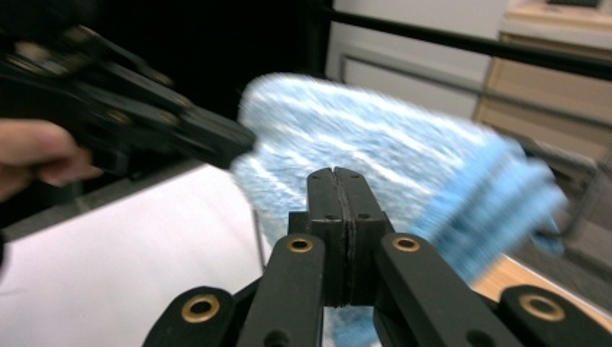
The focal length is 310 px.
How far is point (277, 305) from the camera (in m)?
0.051
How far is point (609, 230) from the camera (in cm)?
122.8
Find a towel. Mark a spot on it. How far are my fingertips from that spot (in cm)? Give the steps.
Where the fingertips would meet: pixel (330, 191), depth ≈ 11.2 cm
Towel: pixel (468, 195), depth ≈ 10.0 cm
Forward = object depth - fingertip depth = 10.0 - 11.2 = -1.2 cm
Right of the fingertips ≈ 4.3 cm
Down from the fingertips ≈ 0.1 cm
Total distance = √(forward² + right² + down²) = √((-1.2)² + 4.3² + 0.1²) = 4.5 cm
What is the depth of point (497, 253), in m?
0.110
